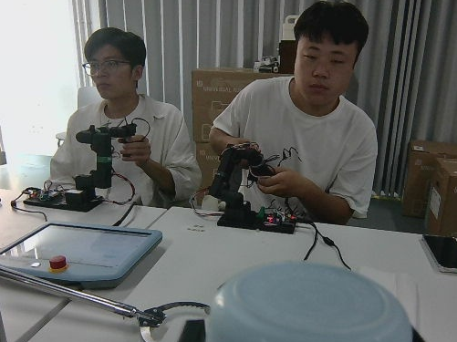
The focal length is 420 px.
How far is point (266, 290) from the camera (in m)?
0.128
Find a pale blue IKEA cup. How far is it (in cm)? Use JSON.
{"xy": [303, 332], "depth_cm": 10.9}
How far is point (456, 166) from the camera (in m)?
2.593
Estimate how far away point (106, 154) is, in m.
1.145
